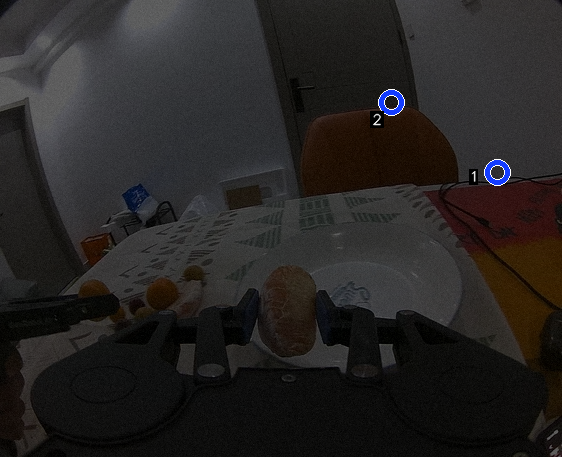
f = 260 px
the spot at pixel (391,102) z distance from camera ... 144 centimeters.
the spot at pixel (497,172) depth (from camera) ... 78 centimeters.
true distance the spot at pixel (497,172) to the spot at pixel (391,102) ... 91 centimeters.
